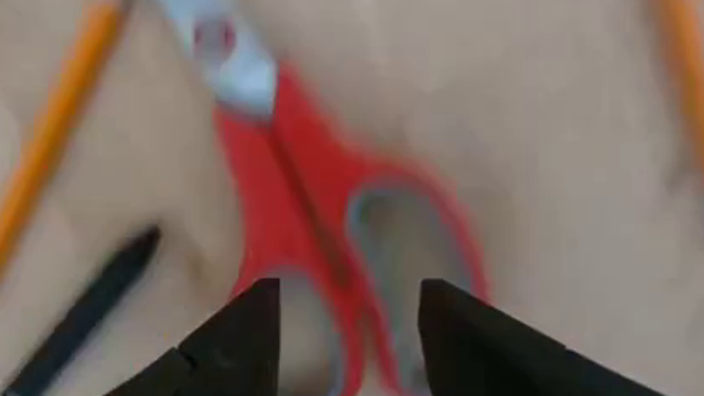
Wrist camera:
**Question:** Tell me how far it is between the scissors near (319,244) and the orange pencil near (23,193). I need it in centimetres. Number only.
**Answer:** 8.2

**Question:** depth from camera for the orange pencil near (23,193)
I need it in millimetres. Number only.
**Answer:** 141

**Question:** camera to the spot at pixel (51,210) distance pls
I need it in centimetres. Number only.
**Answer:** 14.5

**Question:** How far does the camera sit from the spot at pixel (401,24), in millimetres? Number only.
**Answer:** 144

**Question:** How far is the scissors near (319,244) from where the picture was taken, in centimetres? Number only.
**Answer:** 14.6

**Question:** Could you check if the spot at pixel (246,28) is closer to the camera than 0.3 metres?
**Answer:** Yes

